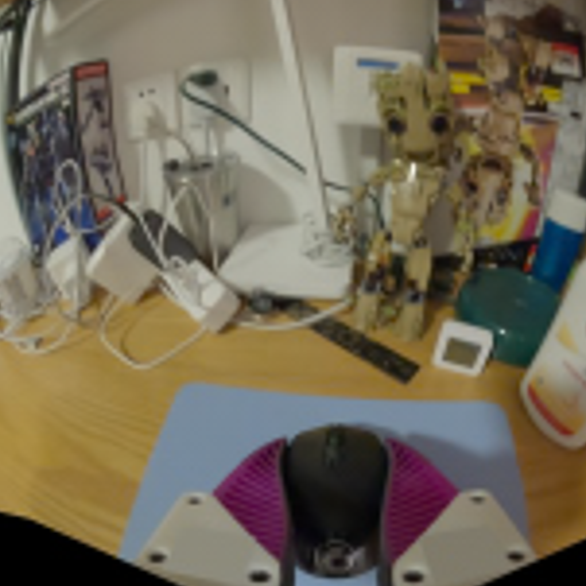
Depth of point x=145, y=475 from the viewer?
It's roughly 7.9 inches from the lens.
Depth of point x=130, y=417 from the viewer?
It's roughly 9.6 inches from the lens.
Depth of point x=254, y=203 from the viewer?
It's roughly 17.4 inches from the lens.
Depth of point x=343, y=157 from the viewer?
It's roughly 15.1 inches from the lens.
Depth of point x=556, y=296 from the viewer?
It's roughly 10.7 inches from the lens.
